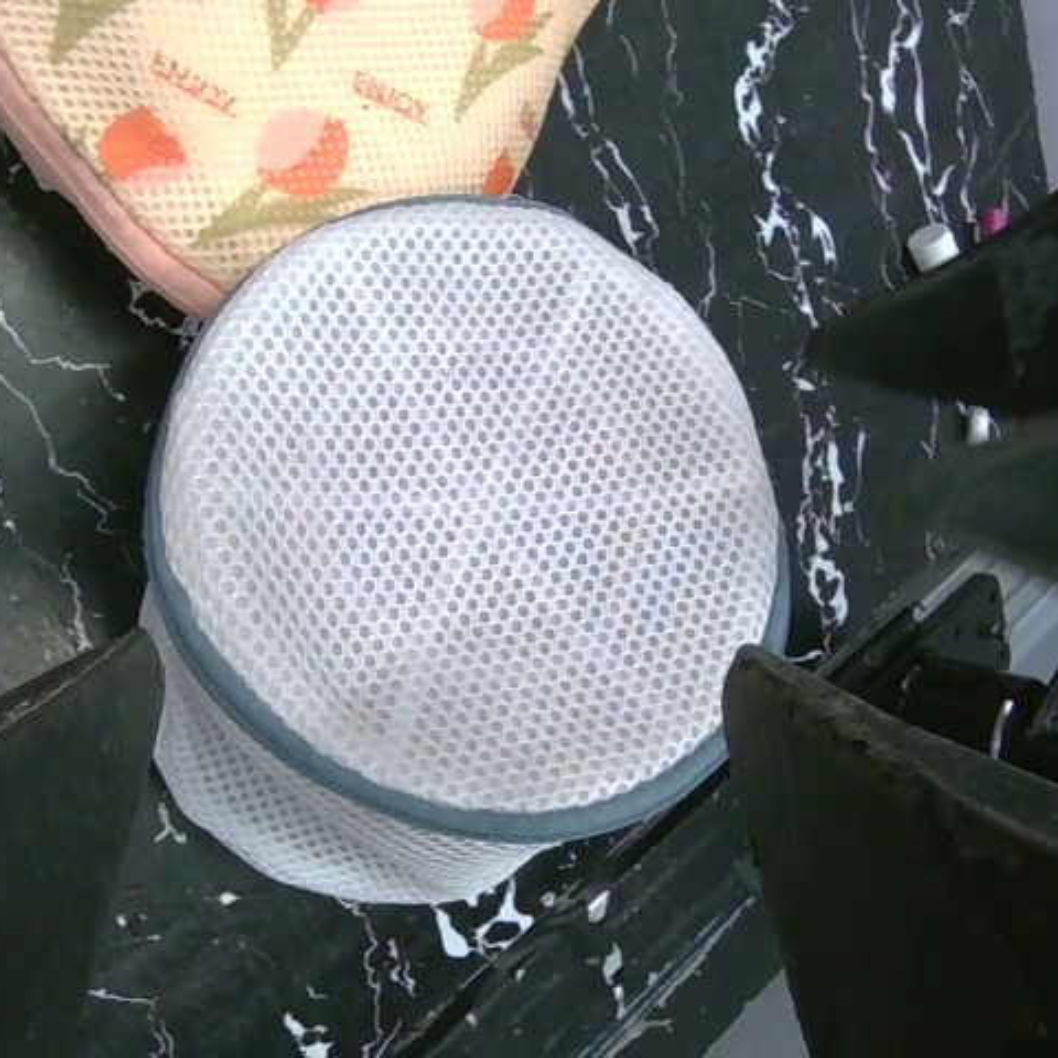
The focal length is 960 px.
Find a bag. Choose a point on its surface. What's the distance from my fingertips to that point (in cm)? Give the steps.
Where the fingertips would meet: pixel (435, 658), depth ≈ 14.9 cm
Bag: pixel (466, 532), depth ≈ 21.8 cm
Ahead = object depth - fingertip depth = 21.8 - 14.9 = 6.9 cm
Right of the fingertips ≈ 0.6 cm
Down from the fingertips ≈ -2.0 cm
Straight-line distance = sqrt(ahead^2 + right^2 + down^2) = sqrt(6.9^2 + 0.6^2 + (-2.0)^2) = 7.2 cm
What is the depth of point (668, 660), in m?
0.224
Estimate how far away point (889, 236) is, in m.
0.475
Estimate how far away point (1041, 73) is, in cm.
53.9
